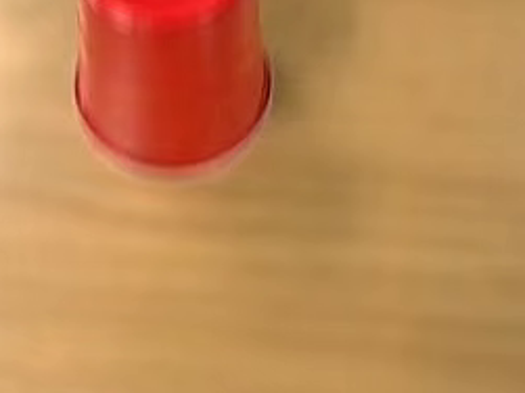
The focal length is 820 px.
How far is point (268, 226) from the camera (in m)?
0.367
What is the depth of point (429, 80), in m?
0.392
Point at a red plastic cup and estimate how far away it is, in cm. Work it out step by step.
Pixel: (170, 70)
Edge pixels: (80, 24), (258, 24)
Size in the image = 258 - 80 = 178 px
Real size ~ 6.8 cm
Depth = focal length * real size / size in the image = 820 * 6.8 / 178 = 31.3 cm
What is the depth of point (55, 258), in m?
0.363
